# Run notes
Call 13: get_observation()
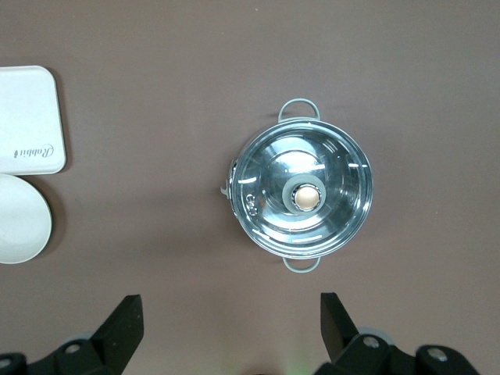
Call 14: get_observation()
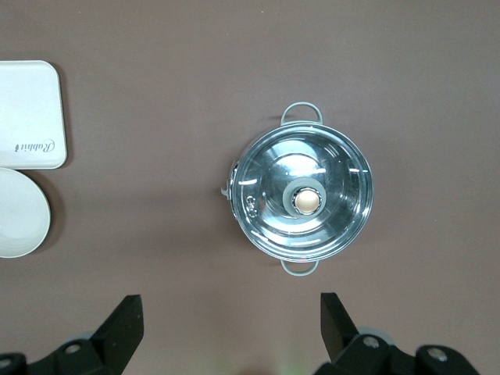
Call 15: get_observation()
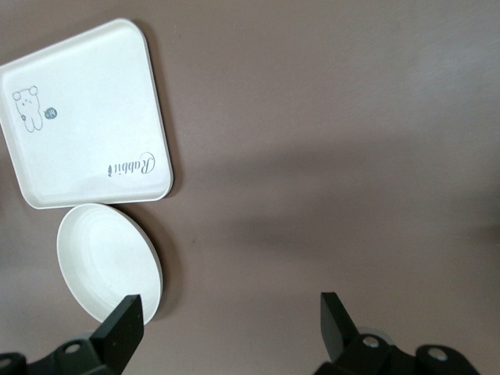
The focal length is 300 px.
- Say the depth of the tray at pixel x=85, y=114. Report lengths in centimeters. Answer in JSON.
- {"answer_cm": 40.8}
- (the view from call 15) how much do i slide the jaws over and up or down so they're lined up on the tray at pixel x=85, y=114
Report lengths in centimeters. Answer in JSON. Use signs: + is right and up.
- {"right_cm": -21.3, "up_cm": 13.2}
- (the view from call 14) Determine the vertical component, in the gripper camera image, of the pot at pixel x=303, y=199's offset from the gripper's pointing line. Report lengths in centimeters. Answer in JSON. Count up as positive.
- {"up_cm": 0.6}
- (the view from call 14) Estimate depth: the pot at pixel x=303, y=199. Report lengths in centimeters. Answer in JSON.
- {"answer_cm": 47.5}
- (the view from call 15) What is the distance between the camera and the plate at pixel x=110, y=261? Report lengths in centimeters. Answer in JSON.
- {"answer_cm": 46.9}
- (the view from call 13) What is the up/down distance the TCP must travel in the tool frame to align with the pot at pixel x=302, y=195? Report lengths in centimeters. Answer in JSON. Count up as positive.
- {"up_cm": 1.3}
